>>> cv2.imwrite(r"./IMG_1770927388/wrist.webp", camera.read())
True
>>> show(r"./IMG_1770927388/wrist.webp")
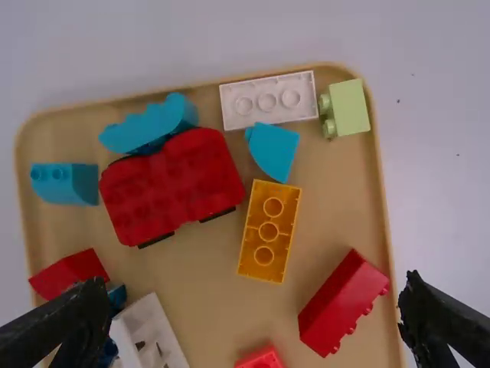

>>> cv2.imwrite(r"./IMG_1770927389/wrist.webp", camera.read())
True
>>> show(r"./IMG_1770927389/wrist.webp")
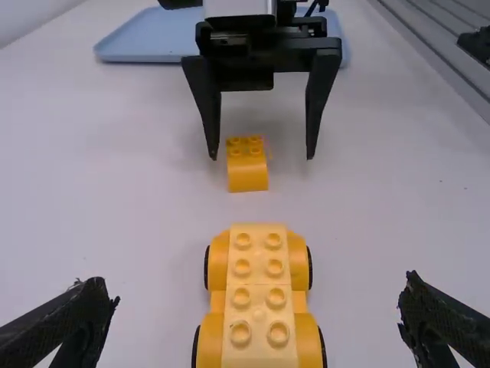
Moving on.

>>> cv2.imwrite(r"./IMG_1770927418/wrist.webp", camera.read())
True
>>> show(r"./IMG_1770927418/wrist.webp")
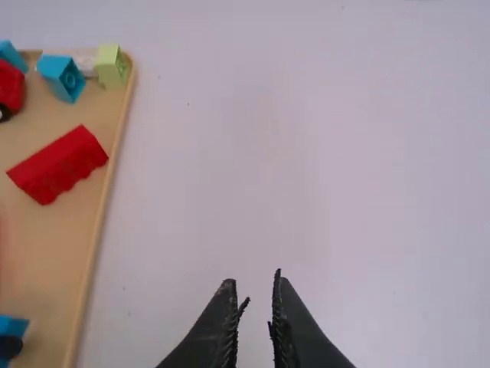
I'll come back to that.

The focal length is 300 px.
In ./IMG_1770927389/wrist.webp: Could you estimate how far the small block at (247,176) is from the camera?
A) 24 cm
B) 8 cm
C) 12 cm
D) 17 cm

A)

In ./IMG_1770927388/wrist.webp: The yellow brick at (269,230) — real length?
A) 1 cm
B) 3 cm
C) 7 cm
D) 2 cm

C)

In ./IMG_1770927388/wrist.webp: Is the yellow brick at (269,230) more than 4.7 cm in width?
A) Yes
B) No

B)

